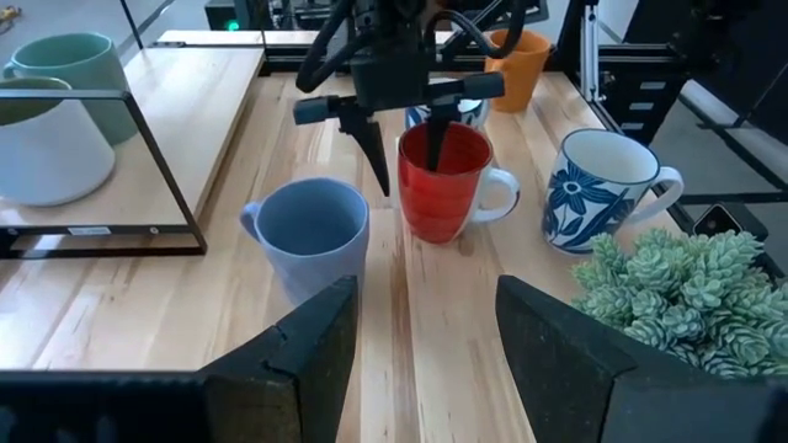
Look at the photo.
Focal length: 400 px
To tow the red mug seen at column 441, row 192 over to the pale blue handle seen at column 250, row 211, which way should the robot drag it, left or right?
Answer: left
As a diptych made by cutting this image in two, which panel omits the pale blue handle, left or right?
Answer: right
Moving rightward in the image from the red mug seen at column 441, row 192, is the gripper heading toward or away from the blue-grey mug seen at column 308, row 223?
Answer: away from
